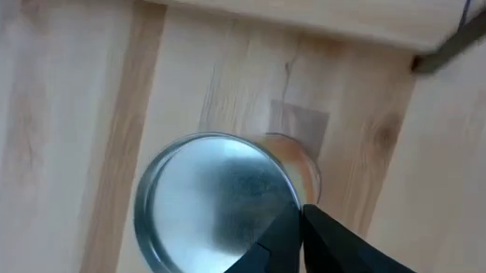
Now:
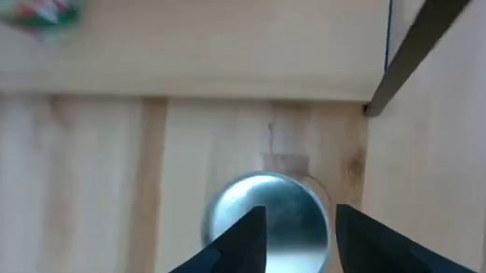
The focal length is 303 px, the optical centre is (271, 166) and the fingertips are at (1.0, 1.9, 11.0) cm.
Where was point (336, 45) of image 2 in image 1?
out of view
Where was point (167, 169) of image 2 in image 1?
[154, 99]
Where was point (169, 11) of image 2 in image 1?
out of view
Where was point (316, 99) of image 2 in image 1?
[357, 33]
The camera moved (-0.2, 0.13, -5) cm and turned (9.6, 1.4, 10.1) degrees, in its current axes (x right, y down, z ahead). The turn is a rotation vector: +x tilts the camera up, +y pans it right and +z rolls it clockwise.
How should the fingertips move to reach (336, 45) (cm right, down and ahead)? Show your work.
In image 1: out of view, so can't triangulate
Depth by eye ~ 20.2 cm
Right of the camera = (x - centre x) * depth / focal length = (336 - 271) * 20.2 / 303 = 4.3 cm
Down from the camera = (y - centre y) * depth / focal length = (45 - 166) * 20.2 / 303 = -8.1 cm
From the fingertips = (right, down, depth) - fingertips = (4.3, -8.1, 20.2) - (1.0, 1.9, 11.0) = (3.3, -10.0, 9.2) cm
Is that point where the fingertips would close? no
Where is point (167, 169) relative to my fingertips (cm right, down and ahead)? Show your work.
In image 1: (154, 99)
Lens distortion: small
Corrected for the turn = (154, 99) rotated by (-9.6, -1.4, -10.1) degrees = (142, 172)
Disparity in x = 142 - 167 = -25 px
Pixels from centre = 142 - 271 = -129 px
Depth = (focal length * move right - pixels from centre * move ahead) / disparity = (303 * (-0.2) - (-129) * (-5)) / (-25) = (-60.6 - 645) / (-25) = -705.6 / (-25) = 28.2 cm
Right of the camera = (x - centre x) * depth / focal length = (167 - 271) * 28.2 / 303 = -9.7 cm
Down from the camera = (y - centre y) * depth / focal length = (169 - 166) * 28.2 / 303 = 0.3 cm
From the fingertips = (right, down, depth) - fingertips = (-9.7, 0.3, 28.2) - (1.0, 1.9, 11.0) = (-10.7, -1.6, 17.2) cm
Is that point where the fingertips would close? no
